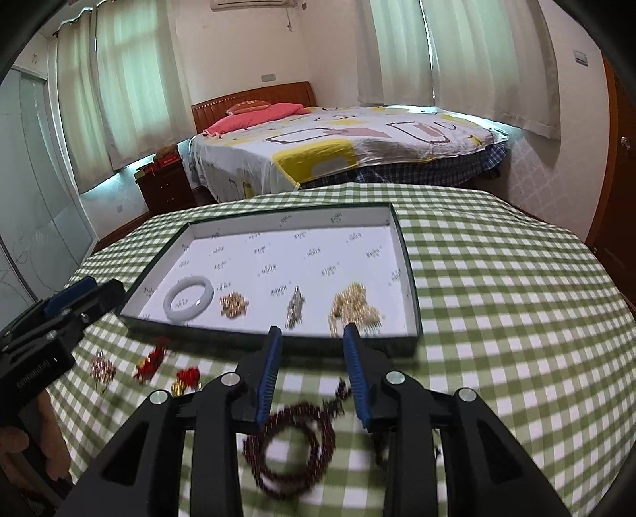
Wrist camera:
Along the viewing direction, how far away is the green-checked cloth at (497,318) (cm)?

18.7

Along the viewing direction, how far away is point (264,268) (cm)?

30.0

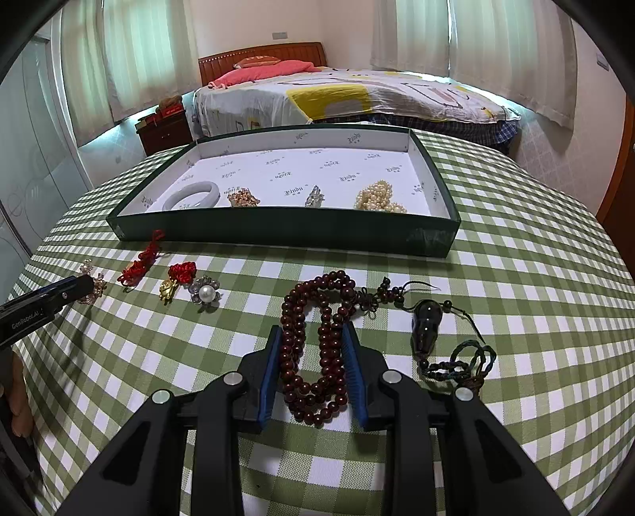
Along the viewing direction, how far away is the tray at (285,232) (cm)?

17.1

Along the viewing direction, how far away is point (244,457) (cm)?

9.0

